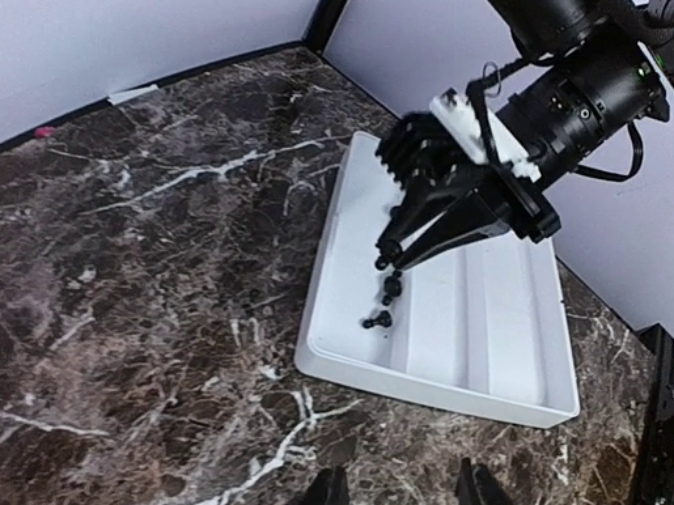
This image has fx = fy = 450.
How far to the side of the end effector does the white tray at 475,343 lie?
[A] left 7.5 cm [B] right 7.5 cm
B
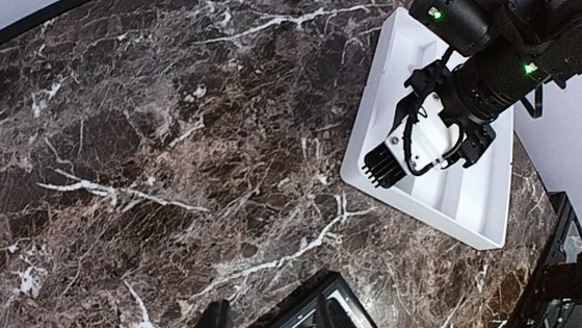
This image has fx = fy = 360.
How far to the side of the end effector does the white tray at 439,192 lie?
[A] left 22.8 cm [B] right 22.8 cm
B
